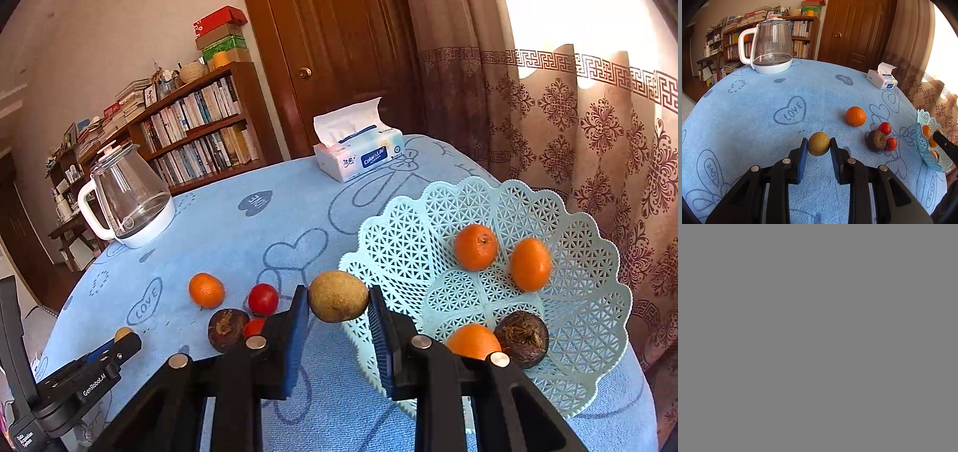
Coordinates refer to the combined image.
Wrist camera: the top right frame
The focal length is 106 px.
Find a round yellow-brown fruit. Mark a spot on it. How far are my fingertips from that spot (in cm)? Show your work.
Where the fingertips would meet: at (818, 141), depth ≈ 13.1 cm
Round yellow-brown fruit: at (819, 144), depth ≈ 10.8 cm
Forward = object depth − fingertip depth = 10.8 − 13.1 = -2.3 cm
Right of the fingertips ≈ 0.0 cm
Down from the fingertips ≈ -0.3 cm
Total distance = √(forward² + right² + down²) = √((-2.3)² + 0.0² + (-0.3)²) = 2.3 cm
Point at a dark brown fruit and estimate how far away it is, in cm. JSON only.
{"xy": [877, 140], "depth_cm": 15.5}
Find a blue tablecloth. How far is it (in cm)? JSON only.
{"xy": [768, 138], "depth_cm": 15.0}
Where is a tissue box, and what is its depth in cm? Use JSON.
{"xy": [882, 81], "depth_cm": 33.5}
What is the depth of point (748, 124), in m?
0.158
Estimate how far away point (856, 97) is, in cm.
27.3
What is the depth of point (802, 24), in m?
0.846
